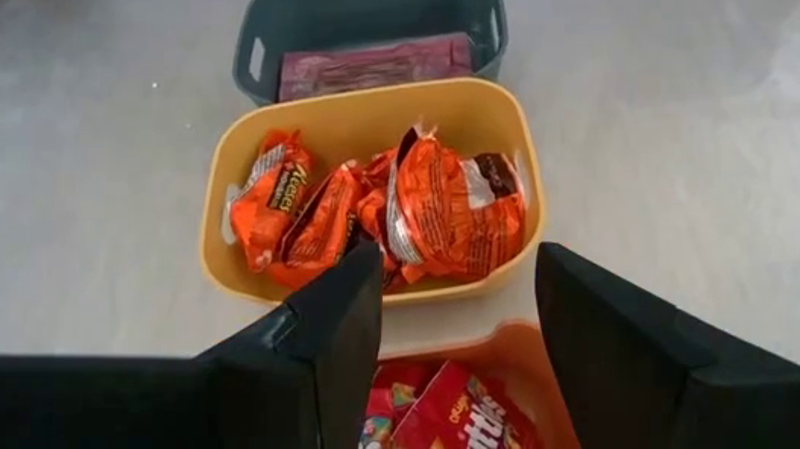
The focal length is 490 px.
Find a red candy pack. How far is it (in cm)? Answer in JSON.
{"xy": [463, 416], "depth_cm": 17.8}
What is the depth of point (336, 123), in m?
0.267
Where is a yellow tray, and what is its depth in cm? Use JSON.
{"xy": [352, 123], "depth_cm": 26.8}
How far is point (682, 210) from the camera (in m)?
0.261
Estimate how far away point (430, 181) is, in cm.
23.7
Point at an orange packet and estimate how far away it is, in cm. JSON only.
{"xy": [264, 207], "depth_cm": 24.5}
